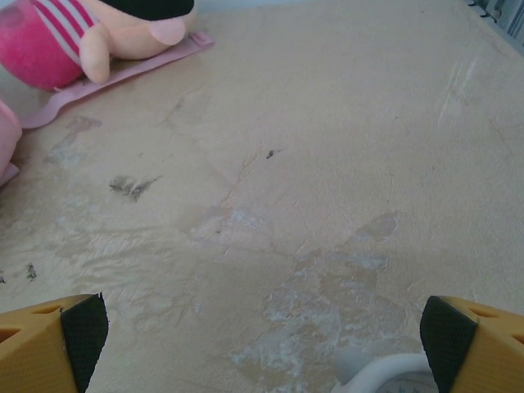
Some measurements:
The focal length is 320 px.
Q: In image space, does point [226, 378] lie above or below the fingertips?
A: Below
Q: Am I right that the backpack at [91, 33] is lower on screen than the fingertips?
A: No
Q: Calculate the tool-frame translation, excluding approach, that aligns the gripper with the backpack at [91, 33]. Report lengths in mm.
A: Left: 140 mm / up: 78 mm
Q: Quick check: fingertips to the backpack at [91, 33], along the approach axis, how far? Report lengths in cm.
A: Approximately 21.6 cm
